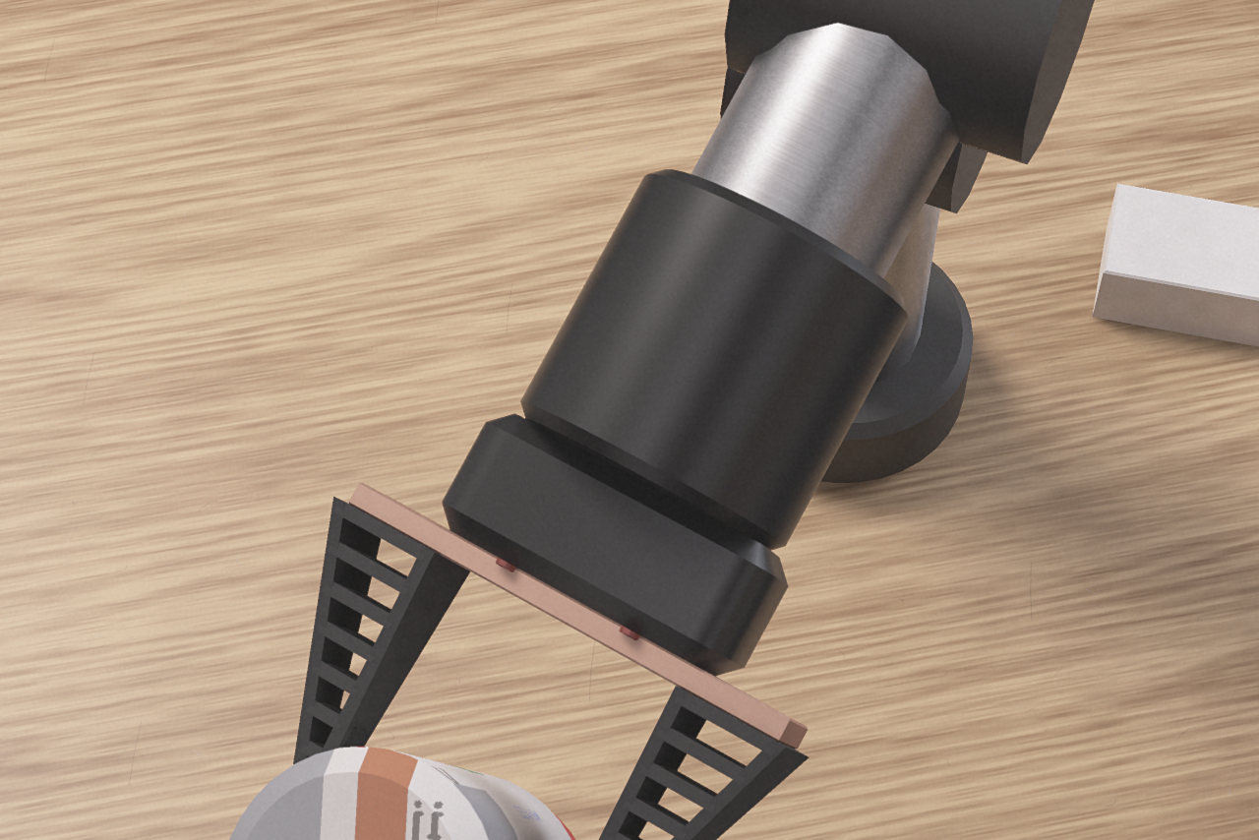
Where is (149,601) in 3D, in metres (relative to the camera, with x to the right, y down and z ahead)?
(-0.161, 0.061, 0.941)

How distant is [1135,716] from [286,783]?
1.278 ft

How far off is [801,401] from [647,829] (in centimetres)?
29.8

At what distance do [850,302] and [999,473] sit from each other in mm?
351

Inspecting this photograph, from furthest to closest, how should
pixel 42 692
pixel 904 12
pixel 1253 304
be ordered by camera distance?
pixel 1253 304
pixel 42 692
pixel 904 12

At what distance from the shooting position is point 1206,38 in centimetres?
108.4

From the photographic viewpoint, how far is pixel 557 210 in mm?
1035

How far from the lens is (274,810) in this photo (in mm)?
611

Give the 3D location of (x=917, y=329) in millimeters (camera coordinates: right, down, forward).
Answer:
(97, -31, 947)

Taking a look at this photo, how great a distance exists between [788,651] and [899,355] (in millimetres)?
107

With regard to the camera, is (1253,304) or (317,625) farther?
(1253,304)

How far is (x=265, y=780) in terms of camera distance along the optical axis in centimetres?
90.4

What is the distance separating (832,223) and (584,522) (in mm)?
89

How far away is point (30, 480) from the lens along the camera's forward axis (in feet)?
3.174

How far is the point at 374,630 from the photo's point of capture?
93.5cm

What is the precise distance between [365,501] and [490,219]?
382 mm

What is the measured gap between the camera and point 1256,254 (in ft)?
3.250

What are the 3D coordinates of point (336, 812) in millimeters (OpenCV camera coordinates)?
(-63, 85, 607)

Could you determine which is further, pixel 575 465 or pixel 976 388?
pixel 976 388

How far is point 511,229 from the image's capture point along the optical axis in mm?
1030

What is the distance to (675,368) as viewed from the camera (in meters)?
0.625

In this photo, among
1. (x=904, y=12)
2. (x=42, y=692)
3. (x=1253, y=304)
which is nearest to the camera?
(x=904, y=12)

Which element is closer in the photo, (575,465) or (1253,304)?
(575,465)
